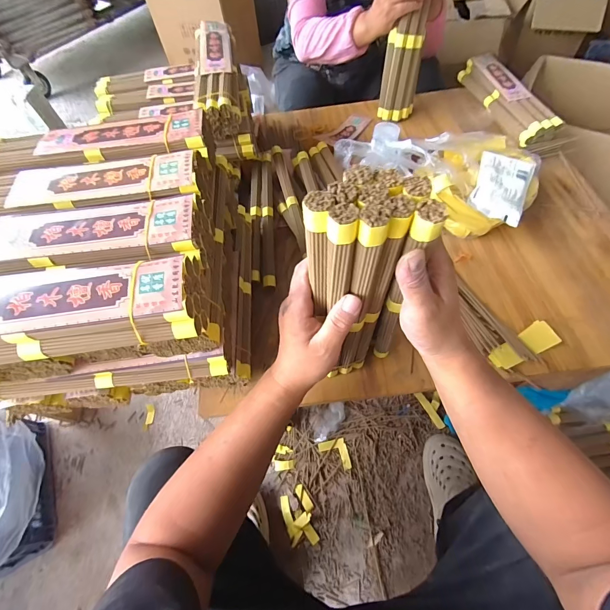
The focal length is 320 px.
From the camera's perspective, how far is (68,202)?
365 millimetres

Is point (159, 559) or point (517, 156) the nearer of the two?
point (159, 559)

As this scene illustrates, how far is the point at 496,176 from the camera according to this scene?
0.582m

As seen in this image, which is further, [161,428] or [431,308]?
[161,428]

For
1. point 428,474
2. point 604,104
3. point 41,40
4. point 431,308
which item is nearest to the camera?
point 431,308

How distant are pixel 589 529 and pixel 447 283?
229mm

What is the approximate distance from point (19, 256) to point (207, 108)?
37.2cm

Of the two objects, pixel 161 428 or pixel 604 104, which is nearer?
pixel 161 428

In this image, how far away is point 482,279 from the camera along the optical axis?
552 mm

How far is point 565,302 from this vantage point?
0.521m

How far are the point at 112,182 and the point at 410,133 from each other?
688mm

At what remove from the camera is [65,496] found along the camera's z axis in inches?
31.78

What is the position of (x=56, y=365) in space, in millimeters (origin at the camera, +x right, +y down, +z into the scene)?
(-272, 66, 353)

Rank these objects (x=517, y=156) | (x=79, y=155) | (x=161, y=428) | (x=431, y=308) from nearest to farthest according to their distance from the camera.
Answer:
(x=431, y=308)
(x=79, y=155)
(x=517, y=156)
(x=161, y=428)

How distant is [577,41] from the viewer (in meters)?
1.258

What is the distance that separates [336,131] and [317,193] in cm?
65.4

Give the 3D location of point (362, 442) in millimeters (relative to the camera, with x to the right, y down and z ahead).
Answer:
(148, 351, 824)

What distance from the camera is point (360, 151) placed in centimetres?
64.3

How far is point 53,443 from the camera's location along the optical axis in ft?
2.850

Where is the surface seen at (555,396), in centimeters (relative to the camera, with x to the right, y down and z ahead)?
(55.5, 20.3, 71.2)

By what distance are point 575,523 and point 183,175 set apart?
500 millimetres

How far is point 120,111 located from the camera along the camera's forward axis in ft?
2.218

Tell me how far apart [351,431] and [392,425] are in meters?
0.108
